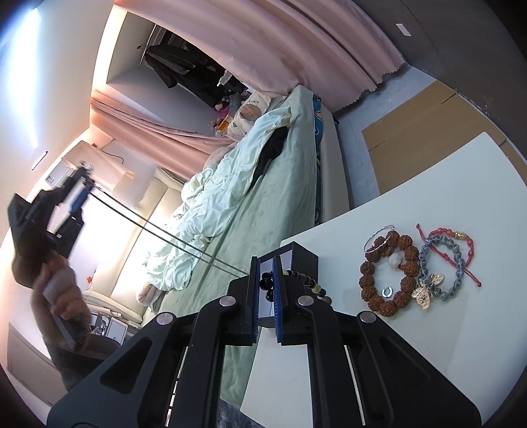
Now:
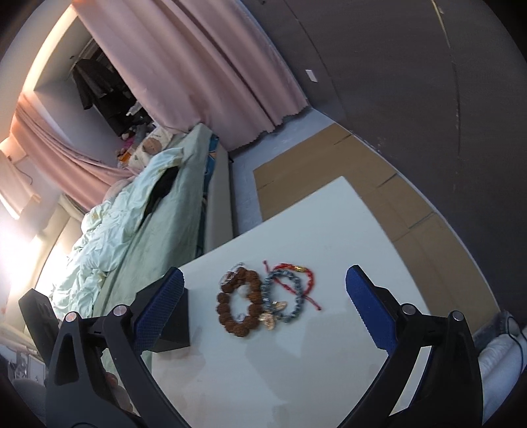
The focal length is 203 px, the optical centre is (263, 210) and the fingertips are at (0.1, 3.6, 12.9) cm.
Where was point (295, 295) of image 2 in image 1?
[456, 267]
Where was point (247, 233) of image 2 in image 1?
[385, 193]
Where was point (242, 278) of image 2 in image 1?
[393, 244]
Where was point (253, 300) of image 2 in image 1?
[408, 272]
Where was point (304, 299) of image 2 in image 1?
[464, 273]
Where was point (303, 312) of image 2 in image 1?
[461, 289]
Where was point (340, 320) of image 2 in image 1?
[507, 300]
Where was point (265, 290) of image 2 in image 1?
[423, 260]
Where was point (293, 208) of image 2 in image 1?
[436, 166]
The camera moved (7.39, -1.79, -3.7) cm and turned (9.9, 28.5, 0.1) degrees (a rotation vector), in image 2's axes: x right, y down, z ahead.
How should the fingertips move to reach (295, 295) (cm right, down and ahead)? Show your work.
Same point in image 1: (456, 267)
Lens distortion: too large to triangulate
Estimated depth ~ 23.6 cm
Right of the camera ~ 4.0 cm
Down from the camera ~ 10.5 cm
Offset = (right, down, depth) - fingertips = (4.0, 10.5, 23.6) - (0.1, 3.6, 12.9) = (3.9, 6.9, 10.7) cm
If I closed now, would that point be between the fingertips? no
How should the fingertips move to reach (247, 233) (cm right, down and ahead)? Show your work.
Same point in image 1: (385, 193)
Lens distortion: too large to triangulate
Estimated depth ~ 36.0 cm
Right of the camera = (x - centre x) * depth / focal length = (247 - 263) * 36.0 / 203 = -2.8 cm
Down from the camera = (y - centre y) * depth / focal length = (233 - 210) * 36.0 / 203 = 4.1 cm
Offset = (right, down, depth) - fingertips = (-2.8, 4.1, 36.0) - (0.1, 3.6, 12.9) = (-2.9, 0.5, 23.1) cm
If I closed now, would that point be between the fingertips? no
